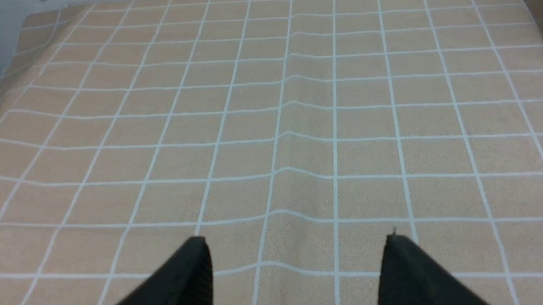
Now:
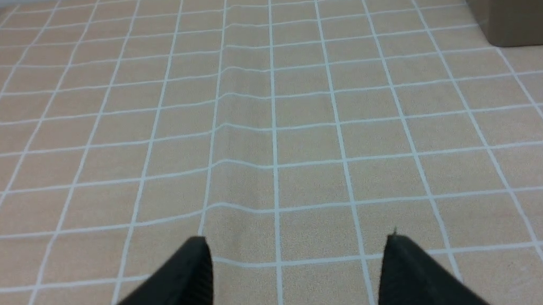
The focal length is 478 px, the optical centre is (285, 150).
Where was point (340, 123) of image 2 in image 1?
[400, 138]
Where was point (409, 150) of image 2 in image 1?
[470, 170]
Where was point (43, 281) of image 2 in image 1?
[116, 270]
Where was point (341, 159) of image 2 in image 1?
[400, 175]
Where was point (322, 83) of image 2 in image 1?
[384, 96]
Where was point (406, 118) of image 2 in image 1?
[469, 137]
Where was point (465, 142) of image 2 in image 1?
[529, 166]
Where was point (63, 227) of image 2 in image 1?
[135, 221]
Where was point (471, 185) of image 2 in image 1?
[533, 211]
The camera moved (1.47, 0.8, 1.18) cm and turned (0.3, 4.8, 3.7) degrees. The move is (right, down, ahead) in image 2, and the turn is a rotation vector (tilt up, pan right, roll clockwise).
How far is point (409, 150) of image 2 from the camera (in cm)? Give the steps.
In image 1: (470, 170)
Lens distortion: small
Corrected for the turn = (470, 170) rotated by (-0.3, -4.8, -3.7) degrees = (426, 162)
Parallax in x = 426 - 409 = 17 px
Pixels from centre = 426 - 285 = 141 px
Depth = (focal length * move right - pixels from centre * move ahead) / parallax = (478 * 1.47 - 141 * 1.18) / 17 = (702.66 - 166.38) / 17 = 536.28 / 17 = 31.5 cm
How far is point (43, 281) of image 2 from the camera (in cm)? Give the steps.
In image 1: (116, 270)
Lens distortion: small
Corrected for the turn = (116, 270) rotated by (-0.3, -4.8, -3.7) degrees = (78, 289)
Parallax in x = 78 - 43 = 35 px
Pixels from centre = 78 - 285 = -207 px
Depth = (focal length * move right - pixels from centre * move ahead) / parallax = (478 * 1.47 - (-207) * 1.18) / 35 = (702.66 - (-244.26)) / 35 = 946.92 / 35 = 27.1 cm
